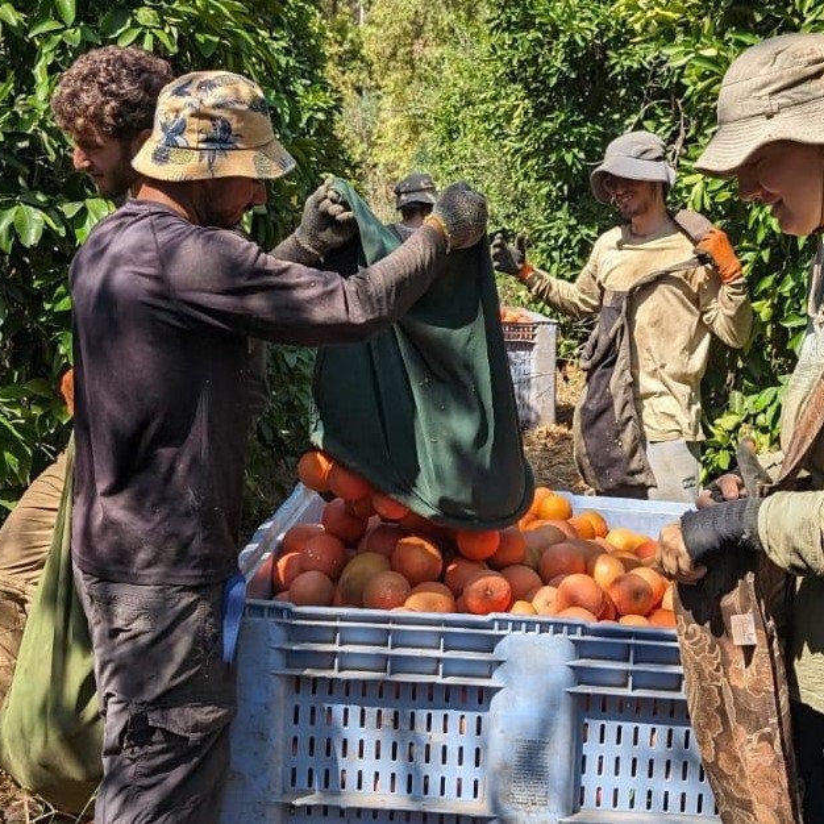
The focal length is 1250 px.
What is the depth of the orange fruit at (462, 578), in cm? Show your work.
Edge pixels: (452, 593), (485, 564)
Real span ~ 9.8 cm
Apparent span = sqrt((485 - 452)**2 + (593 - 564)**2) = 44 px
Depth = focal length * real span / apparent span = 1250 * 9.8 / 44 = 278.4 cm
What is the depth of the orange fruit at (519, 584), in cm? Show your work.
Edge pixels: (513, 565), (528, 600)
Real span ~ 8.7 cm
Apparent span = sqrt((528 - 513)**2 + (600 - 565)**2) = 38 px
Depth = focal length * real span / apparent span = 1250 * 8.7 / 38 = 286.2 cm
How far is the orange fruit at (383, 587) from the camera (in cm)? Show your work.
Edge pixels: (363, 589), (411, 589)
Real span ~ 10.0 cm
Apparent span = 411 - 363 = 48 px
Depth = focal length * real span / apparent span = 1250 * 10.0 / 48 = 260.4 cm
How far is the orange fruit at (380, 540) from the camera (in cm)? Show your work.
Edge pixels: (358, 550), (407, 532)
Real span ~ 11.8 cm
Apparent span = sqrt((407 - 358)**2 + (550 - 532)**2) = 52 px
Depth = focal length * real span / apparent span = 1250 * 11.8 / 52 = 283.7 cm
